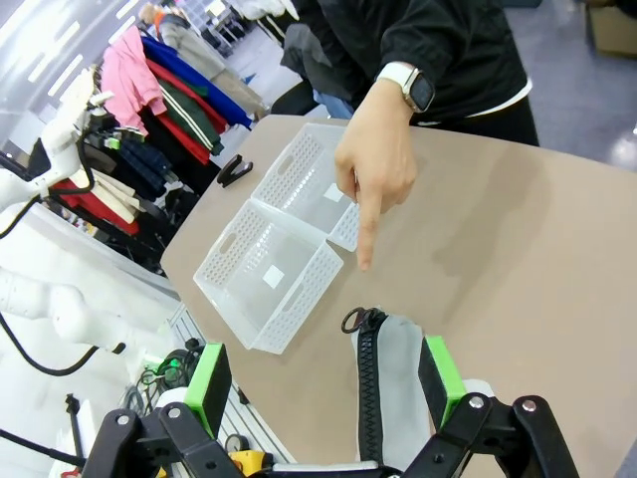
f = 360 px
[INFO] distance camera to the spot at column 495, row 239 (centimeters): 46
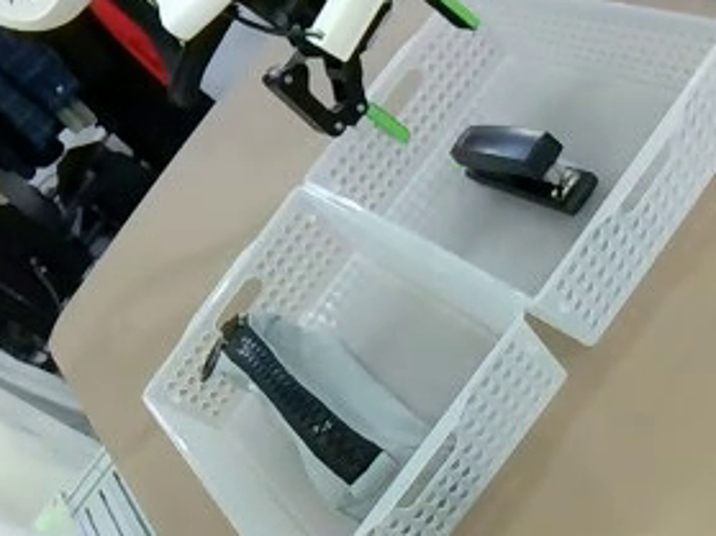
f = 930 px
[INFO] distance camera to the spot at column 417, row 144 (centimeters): 76
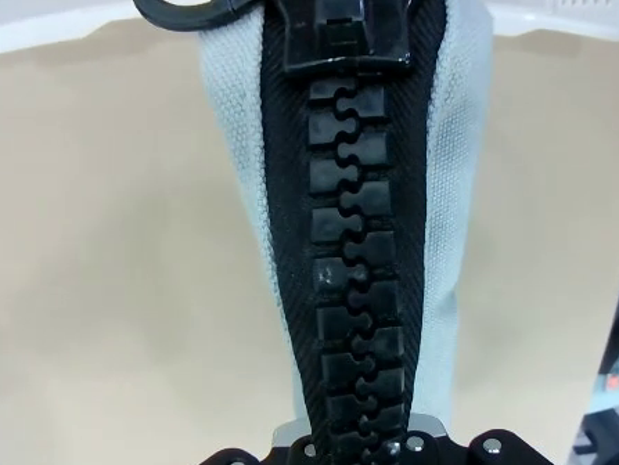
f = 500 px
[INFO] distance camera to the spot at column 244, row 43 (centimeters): 8
